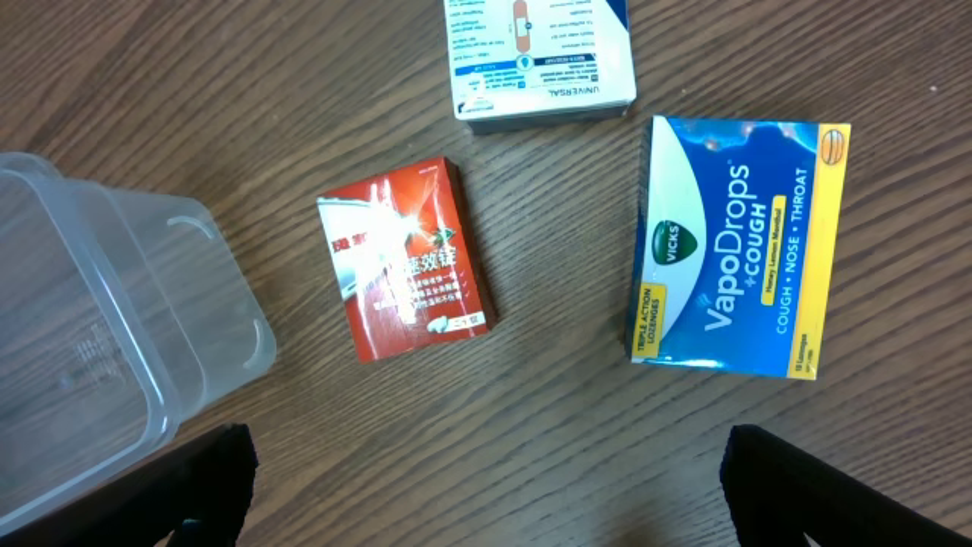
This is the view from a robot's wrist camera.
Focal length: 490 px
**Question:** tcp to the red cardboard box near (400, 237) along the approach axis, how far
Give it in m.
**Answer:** approx. 0.151 metres

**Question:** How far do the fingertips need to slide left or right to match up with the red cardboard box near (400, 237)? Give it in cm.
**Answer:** left by 4.0 centimetres

